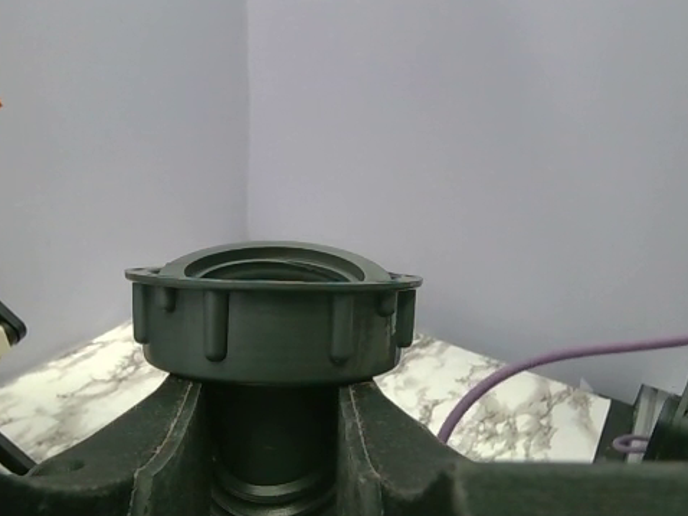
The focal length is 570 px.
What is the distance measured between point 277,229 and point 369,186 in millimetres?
235

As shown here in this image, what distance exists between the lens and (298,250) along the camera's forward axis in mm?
152

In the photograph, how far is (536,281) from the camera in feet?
2.887

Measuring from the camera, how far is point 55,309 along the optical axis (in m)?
0.798

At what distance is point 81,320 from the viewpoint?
84.4 cm

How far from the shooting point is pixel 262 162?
3.561 ft

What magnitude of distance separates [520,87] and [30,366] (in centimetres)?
80.2

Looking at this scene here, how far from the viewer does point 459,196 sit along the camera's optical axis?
0.901 metres

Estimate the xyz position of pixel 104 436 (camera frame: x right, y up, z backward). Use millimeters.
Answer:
(-39, -29, -86)

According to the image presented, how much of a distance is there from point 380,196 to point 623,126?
1.227 ft

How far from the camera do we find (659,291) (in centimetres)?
79.6

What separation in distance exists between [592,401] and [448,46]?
549 mm

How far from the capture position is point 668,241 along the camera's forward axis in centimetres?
77.2

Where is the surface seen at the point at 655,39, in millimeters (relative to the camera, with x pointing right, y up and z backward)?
(373, 261, -714)

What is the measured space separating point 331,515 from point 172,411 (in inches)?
1.84

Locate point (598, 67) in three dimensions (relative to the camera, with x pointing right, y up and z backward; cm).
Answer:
(32.3, 24.3, -75.3)

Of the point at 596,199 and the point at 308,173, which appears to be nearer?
the point at 596,199

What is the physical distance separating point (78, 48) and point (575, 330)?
811 millimetres

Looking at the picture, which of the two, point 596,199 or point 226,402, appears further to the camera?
point 596,199

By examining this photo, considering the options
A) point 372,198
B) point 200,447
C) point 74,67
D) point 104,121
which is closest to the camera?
point 200,447

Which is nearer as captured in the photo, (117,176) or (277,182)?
(117,176)

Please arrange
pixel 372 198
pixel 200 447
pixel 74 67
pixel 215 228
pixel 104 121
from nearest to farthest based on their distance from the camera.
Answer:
pixel 200 447 < pixel 74 67 < pixel 104 121 < pixel 372 198 < pixel 215 228

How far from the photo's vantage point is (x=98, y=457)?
7.8 cm
